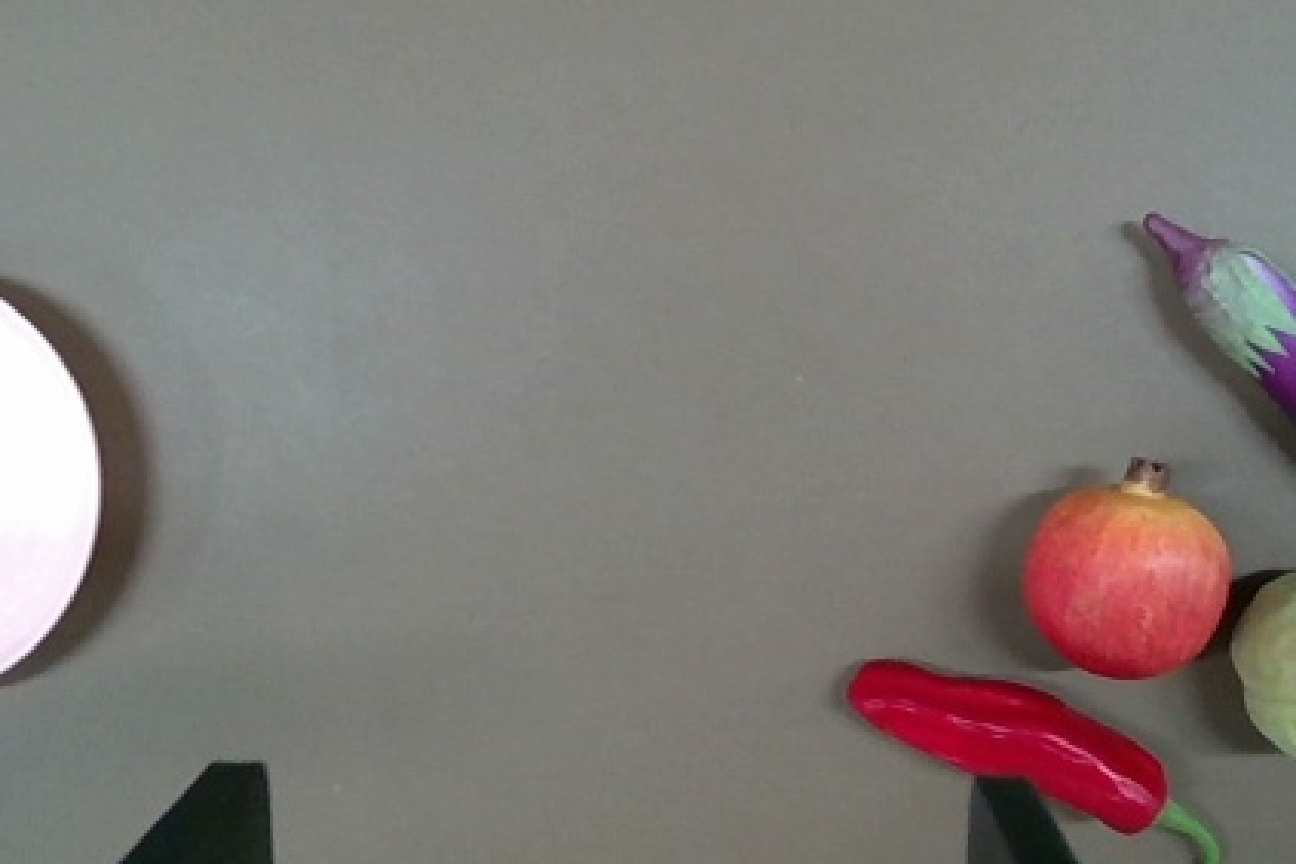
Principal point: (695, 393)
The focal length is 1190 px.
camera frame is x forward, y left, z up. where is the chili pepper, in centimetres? (48.9, -12.4, -13.9)
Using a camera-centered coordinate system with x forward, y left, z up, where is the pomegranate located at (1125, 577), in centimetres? (44.8, -16.2, -7.0)
